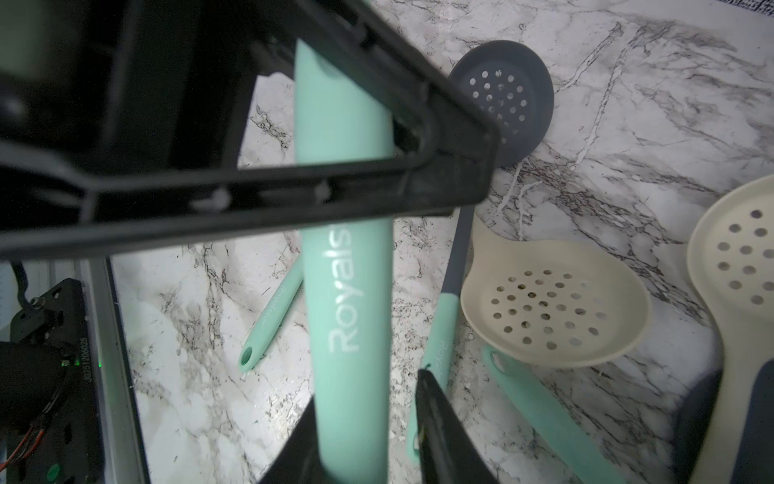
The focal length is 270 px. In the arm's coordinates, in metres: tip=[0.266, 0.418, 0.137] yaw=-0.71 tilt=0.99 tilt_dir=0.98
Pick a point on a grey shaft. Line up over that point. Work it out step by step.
Grey shaft: at (455, 269)
Spot straight below the gripper: (407, 394)
Offset right in the image ≈ 0.043 m
Offset up in the image ≈ 0.080 m
Image right, in the arm's axes = (cos(yaw), sin(yaw)) = (cos(-0.71), sin(-0.71)) = (0.758, -0.652)
Image up, in the arm's axes = (-sin(yaw), cos(yaw)) = (0.652, 0.758)
Move = offset right × image right + offset up × image up = 0.043 × (0.758, -0.652) + 0.080 × (0.652, 0.758) = (0.085, 0.033) m
Target = tip + move = (0.266, 0.418) + (0.085, 0.033) = (0.351, 0.451) m
Distance to move = √(0.085² + 0.033²) = 0.091 m
Lined up already (within 0.02 m)? 0.091 ≥ 0.02, so no
